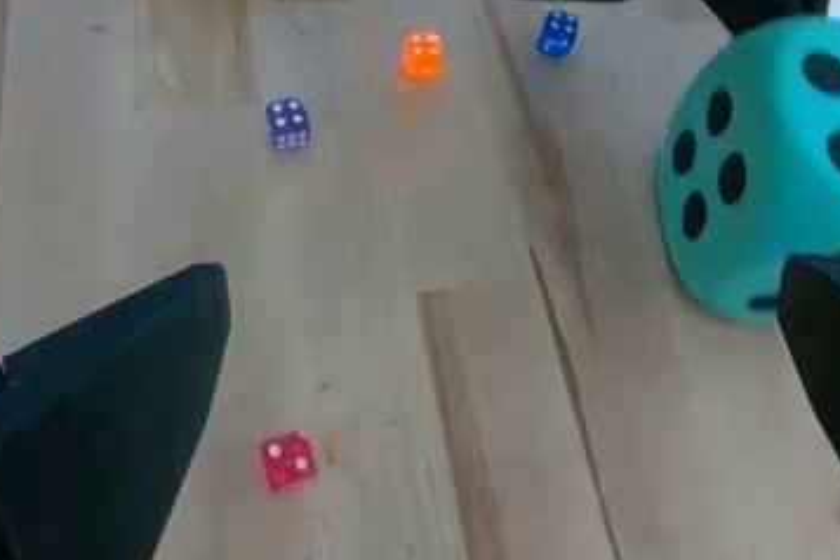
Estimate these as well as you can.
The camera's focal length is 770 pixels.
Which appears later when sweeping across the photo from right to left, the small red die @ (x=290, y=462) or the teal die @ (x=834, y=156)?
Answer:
the small red die
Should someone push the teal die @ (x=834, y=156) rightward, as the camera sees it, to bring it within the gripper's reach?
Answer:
no
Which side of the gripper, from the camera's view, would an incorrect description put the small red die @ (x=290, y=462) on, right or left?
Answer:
right
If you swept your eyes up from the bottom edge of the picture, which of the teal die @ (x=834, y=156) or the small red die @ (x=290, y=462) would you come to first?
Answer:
the small red die
